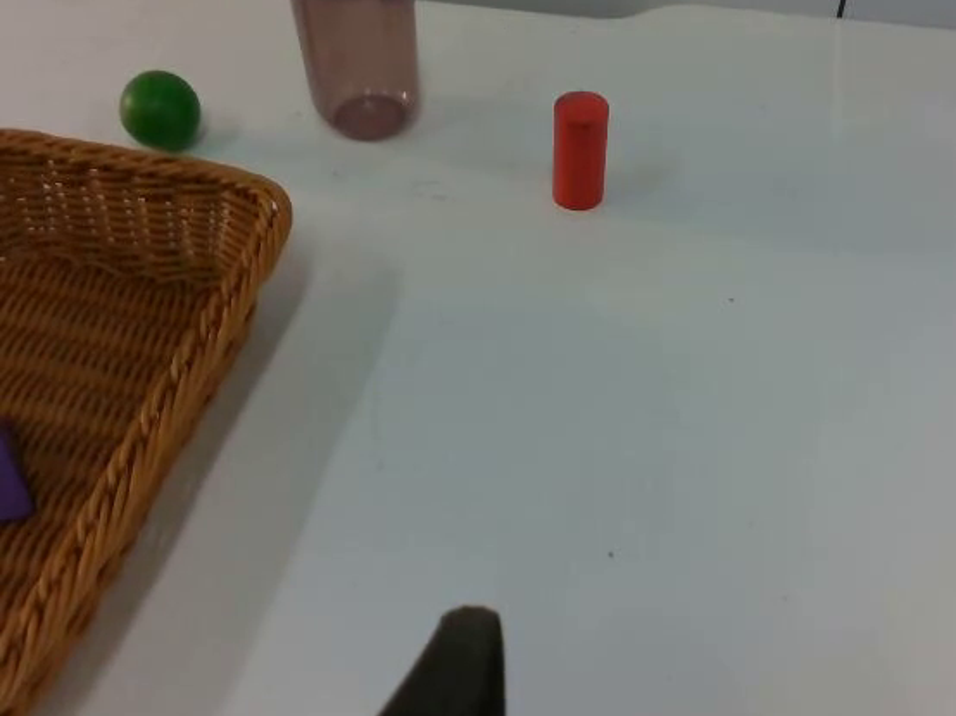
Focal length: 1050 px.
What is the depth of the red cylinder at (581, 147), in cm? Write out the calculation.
True size ≈ 6.5 cm
Edge pixels: (581, 92), (581, 209)
Apparent size = 209 - 92 = 117 px
Distance = focal length × true size / apparent size = 1050 × 6.5 / 117 = 58.3 cm
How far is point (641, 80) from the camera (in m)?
0.684
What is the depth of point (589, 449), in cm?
48.4
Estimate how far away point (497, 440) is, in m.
0.485
